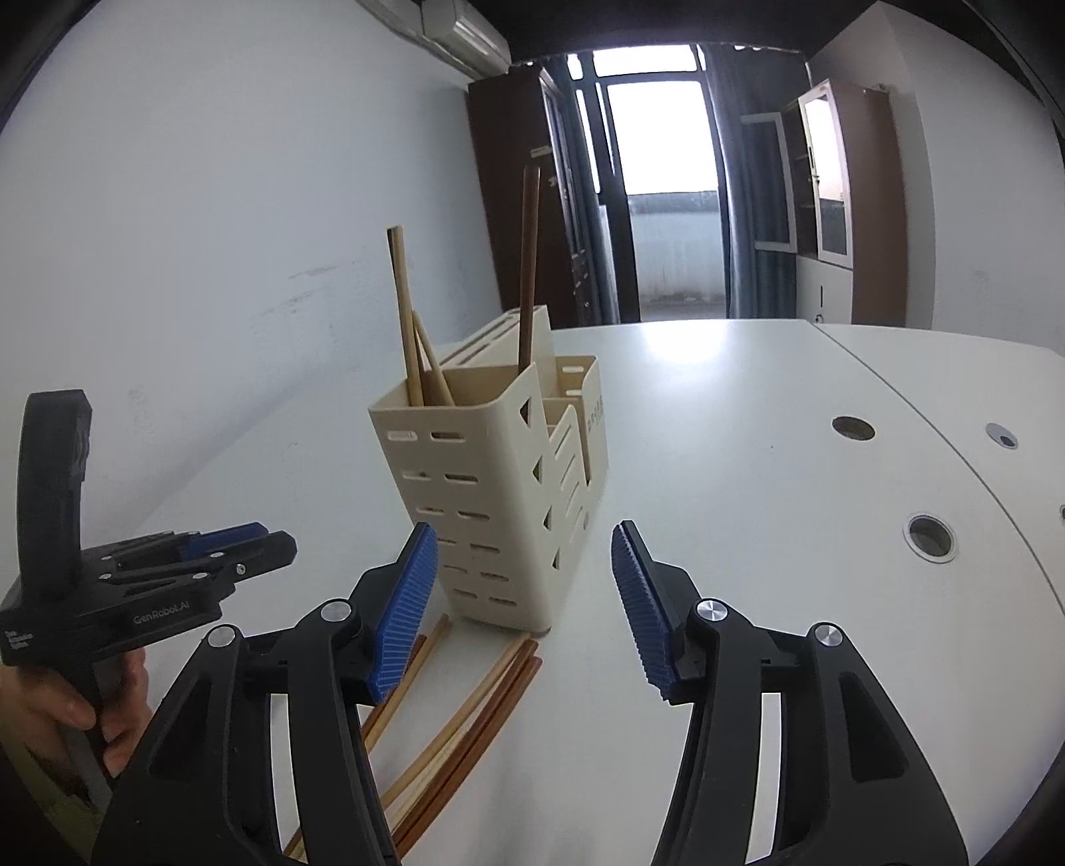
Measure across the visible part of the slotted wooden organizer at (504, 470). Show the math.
True span ≈ 16.6 cm
Edge pixels: (462, 346), (569, 586)
Span in the image = sqrt((569 - 462)^2 + (586 - 346)^2) = 263 px
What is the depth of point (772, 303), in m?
2.428
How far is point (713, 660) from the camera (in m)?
0.064
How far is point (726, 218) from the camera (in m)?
2.371
